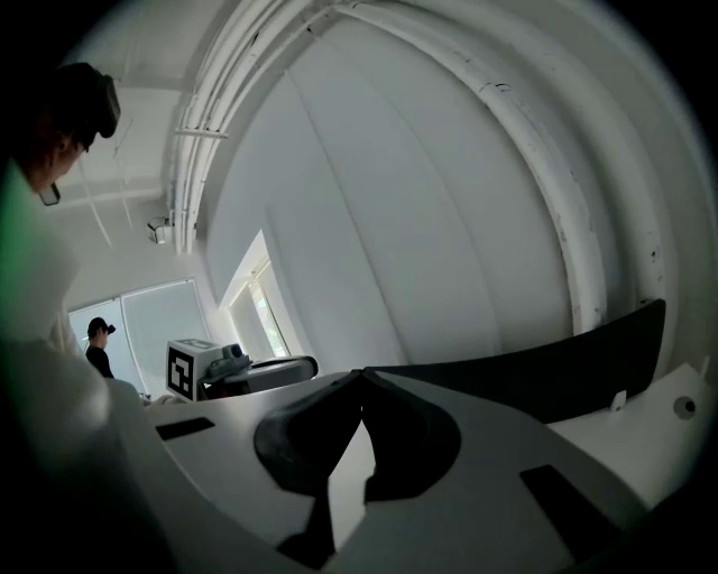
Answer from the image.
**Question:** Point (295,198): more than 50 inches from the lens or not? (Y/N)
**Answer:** N

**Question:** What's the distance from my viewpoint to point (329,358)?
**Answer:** I'd say 30.8 inches.

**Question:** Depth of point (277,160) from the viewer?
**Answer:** It's roughly 29.3 inches from the lens.

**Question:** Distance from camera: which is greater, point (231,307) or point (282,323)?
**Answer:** Point (231,307) is further.

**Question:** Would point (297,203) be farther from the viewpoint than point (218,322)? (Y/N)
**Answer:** N

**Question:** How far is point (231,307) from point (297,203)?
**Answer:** Looks like 89.2 inches.

